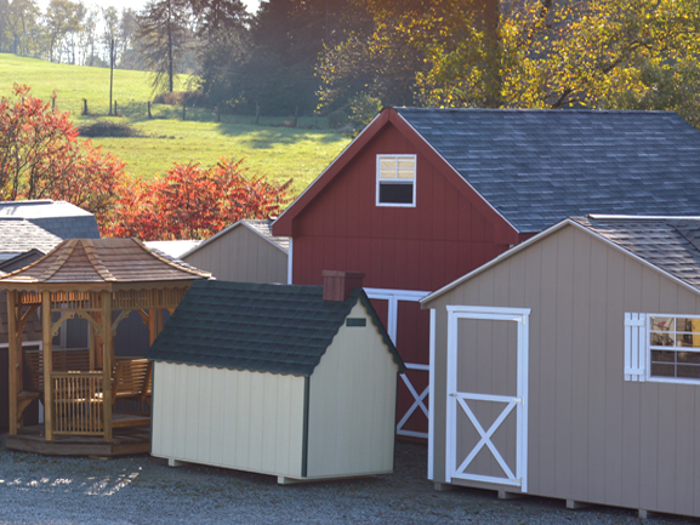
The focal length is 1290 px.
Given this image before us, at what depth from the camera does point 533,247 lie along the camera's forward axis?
13032 mm

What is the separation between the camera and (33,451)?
16.3 meters

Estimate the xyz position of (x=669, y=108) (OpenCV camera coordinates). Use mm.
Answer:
(8698, -4214, 34689)

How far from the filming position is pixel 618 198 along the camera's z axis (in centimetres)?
1710

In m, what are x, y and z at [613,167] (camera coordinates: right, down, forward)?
(3.69, -1.33, 17.91)

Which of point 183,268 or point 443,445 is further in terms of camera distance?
point 183,268

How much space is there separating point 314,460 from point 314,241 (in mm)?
4786

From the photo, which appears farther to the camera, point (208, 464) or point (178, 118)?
point (178, 118)

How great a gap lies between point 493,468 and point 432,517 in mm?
1132

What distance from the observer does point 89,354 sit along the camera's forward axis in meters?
18.4

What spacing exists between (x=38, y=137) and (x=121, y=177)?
8.52 feet

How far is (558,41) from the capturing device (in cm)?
3525

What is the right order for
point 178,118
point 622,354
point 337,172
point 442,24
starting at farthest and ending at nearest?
point 178,118
point 442,24
point 337,172
point 622,354

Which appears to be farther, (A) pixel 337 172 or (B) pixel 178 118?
(B) pixel 178 118

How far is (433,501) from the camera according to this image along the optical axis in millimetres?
13368

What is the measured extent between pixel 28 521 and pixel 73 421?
426cm

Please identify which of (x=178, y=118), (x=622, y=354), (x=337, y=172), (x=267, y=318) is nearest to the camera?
(x=622, y=354)

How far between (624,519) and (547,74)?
24.0 meters

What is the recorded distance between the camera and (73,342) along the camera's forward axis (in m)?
19.9

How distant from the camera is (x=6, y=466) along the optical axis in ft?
50.7

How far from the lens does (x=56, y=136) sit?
1517 inches

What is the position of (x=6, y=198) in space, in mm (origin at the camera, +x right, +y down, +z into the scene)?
(-9868, -1859, 38419)

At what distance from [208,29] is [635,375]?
68.3 m
